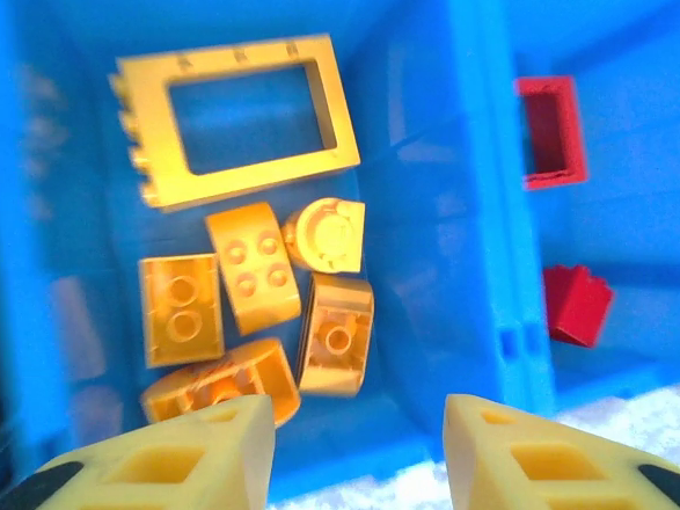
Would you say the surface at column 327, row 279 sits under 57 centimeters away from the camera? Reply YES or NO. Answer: YES.
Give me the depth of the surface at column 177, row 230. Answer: Around 22.5 centimeters.
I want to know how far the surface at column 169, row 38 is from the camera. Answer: Around 20.2 centimeters.
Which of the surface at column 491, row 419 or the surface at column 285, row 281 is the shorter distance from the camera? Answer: The surface at column 491, row 419.
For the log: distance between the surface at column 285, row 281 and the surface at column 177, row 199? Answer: Around 6.1 centimeters.
